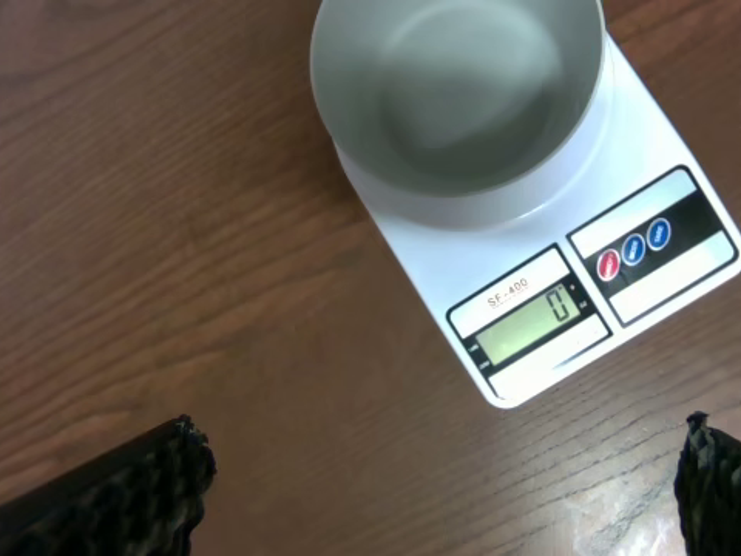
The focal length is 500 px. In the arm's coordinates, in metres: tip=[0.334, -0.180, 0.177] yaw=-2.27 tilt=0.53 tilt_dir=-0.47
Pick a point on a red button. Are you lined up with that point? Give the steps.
Red button: at (609, 261)
Going straight down, the gripper lands at: (487, 364)
Error right in the picture ~ 0.061 m
Error up in the picture ~ 0.052 m
Picture right, in the arm's axes = (cos(yaw), sin(yaw)) = (cos(-2.27), sin(-2.27)) = (-0.644, -0.765)
Picture up, in the arm's axes = (-sin(yaw), cos(yaw)) = (0.765, -0.644)
Move = error right * picture right + error up * picture up = 0.061 * (-0.644, -0.765) + 0.052 * (0.765, -0.644) = (0.000, -0.080) m
New position = tip + move = (0.334, -0.180) + (0.000, -0.080) = (0.334, -0.260) m
Distance to move = sqrt(0.000**2 + (-0.080)**2) = 0.080 m
Lined up (within 0.02 m)? 0.080 >= 0.02, so no
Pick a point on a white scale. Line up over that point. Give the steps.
White scale: at (547, 284)
Going straight down, the gripper lands at: (487, 364)
Error right in the picture ~ 0.030 m
Error up in the picture ~ 0.041 m
Picture right, in the arm's axes = (cos(yaw), sin(yaw)) = (cos(-2.27), sin(-2.27)) = (-0.644, -0.765)
Picture up, in the arm's axes = (-sin(yaw), cos(yaw)) = (0.765, -0.644)
Move = error right * picture right + error up * picture up = 0.030 * (-0.644, -0.765) + 0.041 * (0.765, -0.644) = (0.012, -0.049) m
New position = tip + move = (0.334, -0.180) + (0.012, -0.049) = (0.346, -0.229) m
Distance to move = sqrt(0.012**2 + (-0.049)**2) = 0.050 m
Lined up before the move (within 0.02 m)? 0.050 >= 0.02, so no
